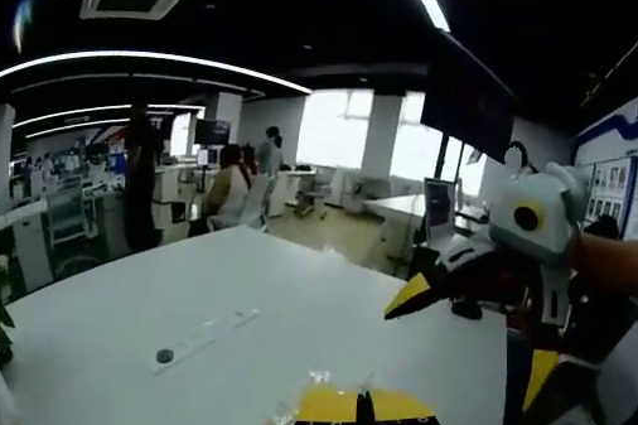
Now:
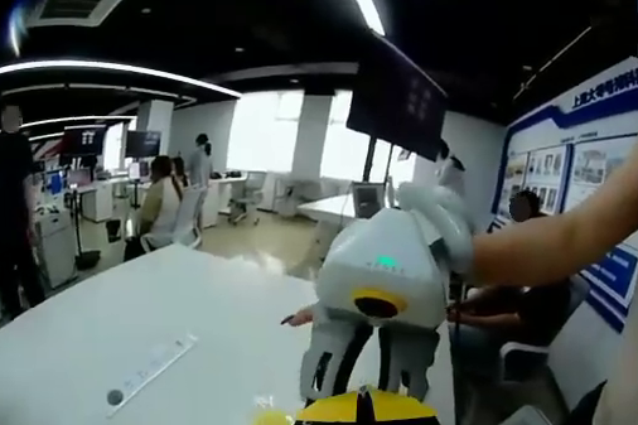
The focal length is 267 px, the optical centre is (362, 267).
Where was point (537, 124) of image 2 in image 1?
[603, 134]
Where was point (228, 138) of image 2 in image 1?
[298, 132]
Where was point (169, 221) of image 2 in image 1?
[236, 206]
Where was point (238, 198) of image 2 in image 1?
[307, 191]
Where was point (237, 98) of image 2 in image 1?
[307, 95]
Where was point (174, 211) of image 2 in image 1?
[242, 197]
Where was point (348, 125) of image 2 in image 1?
[422, 123]
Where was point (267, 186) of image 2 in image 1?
[336, 181]
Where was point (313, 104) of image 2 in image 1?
[383, 104]
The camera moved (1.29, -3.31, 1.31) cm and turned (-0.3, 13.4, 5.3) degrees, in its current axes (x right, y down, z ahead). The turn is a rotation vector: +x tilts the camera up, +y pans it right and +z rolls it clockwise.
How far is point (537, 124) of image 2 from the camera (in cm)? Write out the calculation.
Same point in image 1: (603, 134)
Lens distortion: too large to triangulate
Depth by eye ≈ 245.6 cm
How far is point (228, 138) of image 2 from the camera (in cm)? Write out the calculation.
Same point in image 1: (298, 132)
Lens distortion: too large to triangulate
Depth by eye ≈ 476.6 cm
